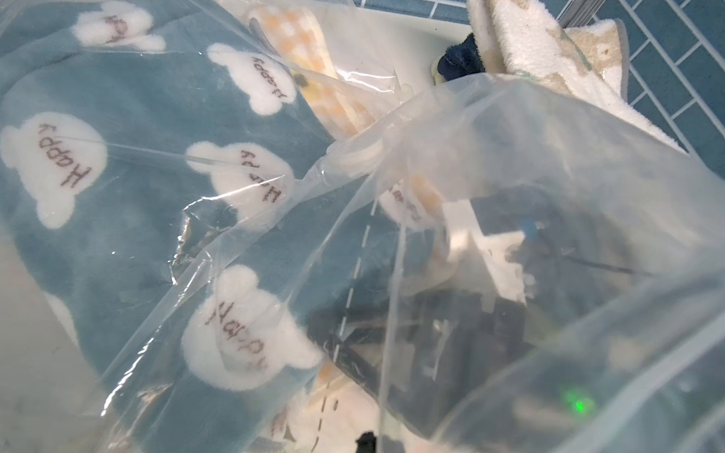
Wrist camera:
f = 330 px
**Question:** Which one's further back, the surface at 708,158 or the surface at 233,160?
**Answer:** the surface at 708,158

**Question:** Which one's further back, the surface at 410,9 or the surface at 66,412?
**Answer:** the surface at 410,9

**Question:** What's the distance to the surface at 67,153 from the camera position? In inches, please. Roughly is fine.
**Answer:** approximately 7 inches

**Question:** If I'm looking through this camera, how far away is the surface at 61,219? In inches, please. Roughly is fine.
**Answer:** approximately 7 inches

